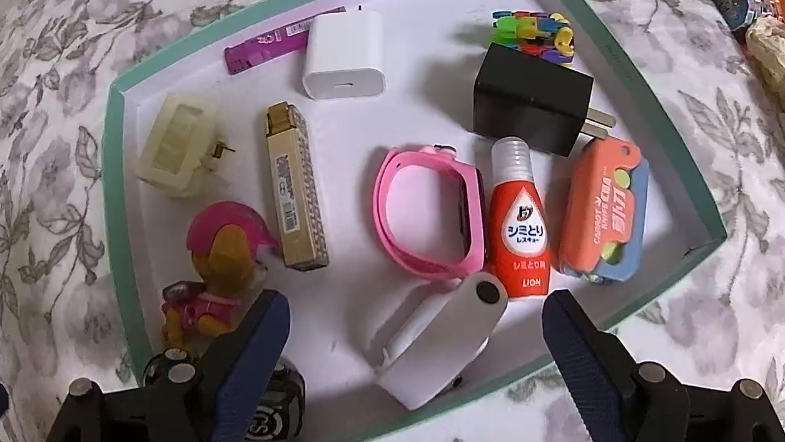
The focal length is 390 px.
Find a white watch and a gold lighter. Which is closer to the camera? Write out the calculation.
White watch: pixel (446, 345), depth ≈ 12.2 cm
Gold lighter: pixel (293, 189), depth ≈ 16.4 cm
Compare the depths: 12.2 < 16.4
Answer: white watch
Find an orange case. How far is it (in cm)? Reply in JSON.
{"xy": [603, 214], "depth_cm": 15.8}
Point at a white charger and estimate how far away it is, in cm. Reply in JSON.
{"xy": [343, 54], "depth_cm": 18.1}
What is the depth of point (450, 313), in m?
0.13
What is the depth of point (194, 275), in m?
0.17
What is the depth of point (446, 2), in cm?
22.5
